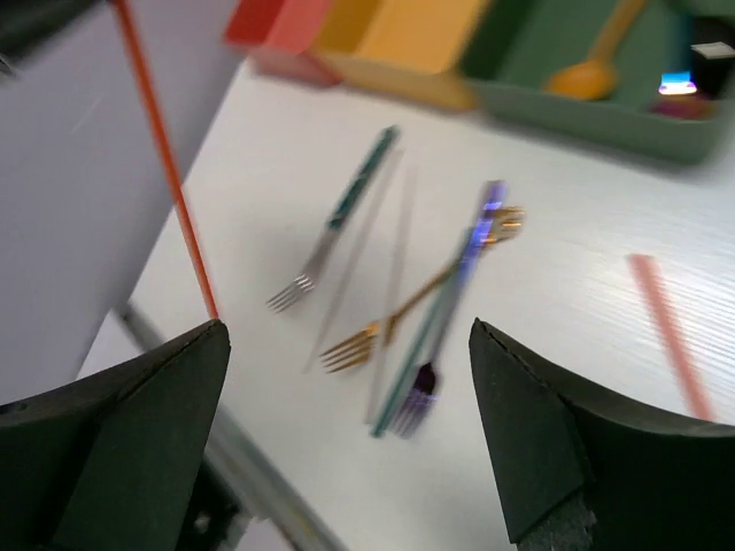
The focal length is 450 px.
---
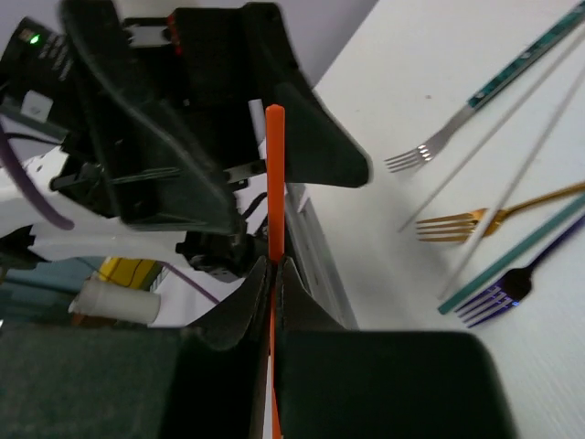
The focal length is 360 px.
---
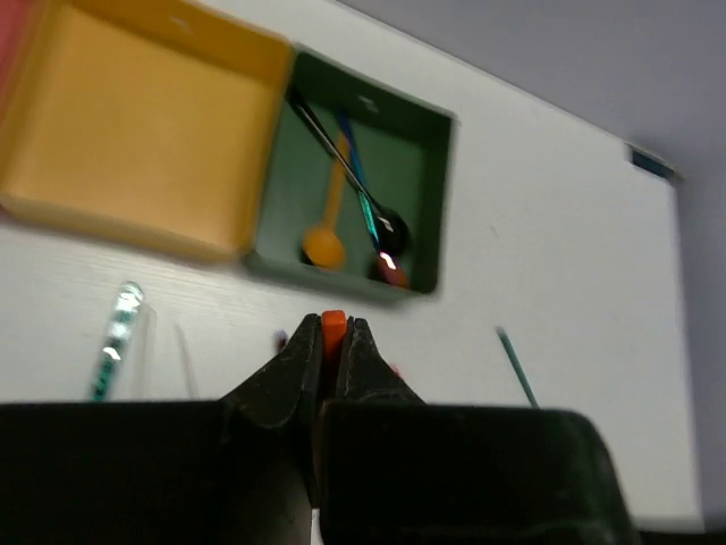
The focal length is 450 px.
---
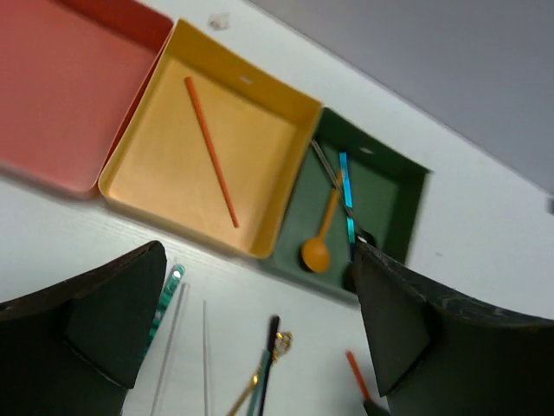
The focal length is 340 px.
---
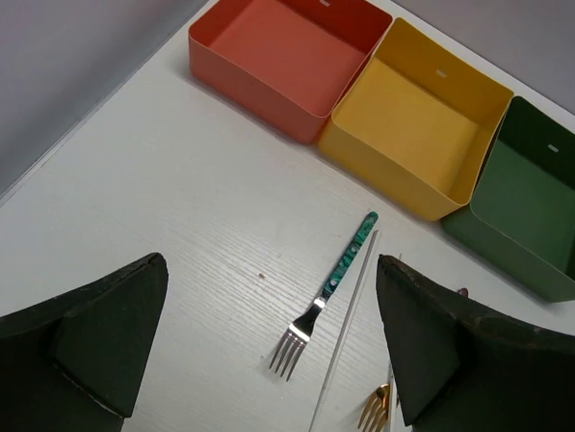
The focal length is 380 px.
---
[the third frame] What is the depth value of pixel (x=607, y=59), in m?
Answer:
0.551 m.
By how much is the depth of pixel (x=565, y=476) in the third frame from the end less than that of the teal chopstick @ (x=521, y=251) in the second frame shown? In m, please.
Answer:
0.245 m.
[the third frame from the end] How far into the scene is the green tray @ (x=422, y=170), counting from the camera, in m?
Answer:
0.505 m.
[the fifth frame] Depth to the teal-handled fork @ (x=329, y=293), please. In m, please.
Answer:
0.395 m.
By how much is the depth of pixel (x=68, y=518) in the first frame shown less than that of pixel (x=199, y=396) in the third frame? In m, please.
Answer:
0.298 m.
